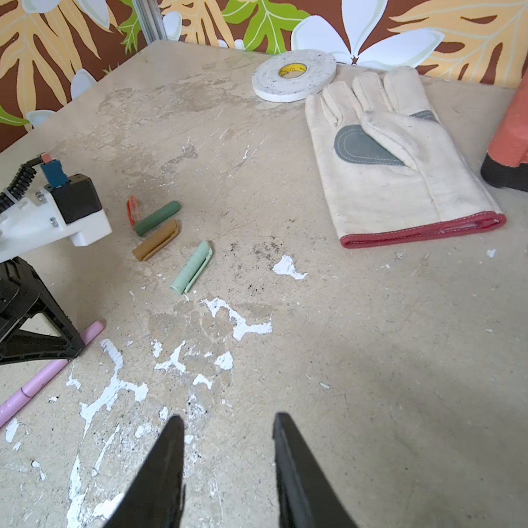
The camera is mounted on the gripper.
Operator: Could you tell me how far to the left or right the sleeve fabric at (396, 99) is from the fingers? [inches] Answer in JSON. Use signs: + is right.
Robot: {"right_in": null}
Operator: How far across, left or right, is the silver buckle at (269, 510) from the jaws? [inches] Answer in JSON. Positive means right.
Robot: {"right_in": null}
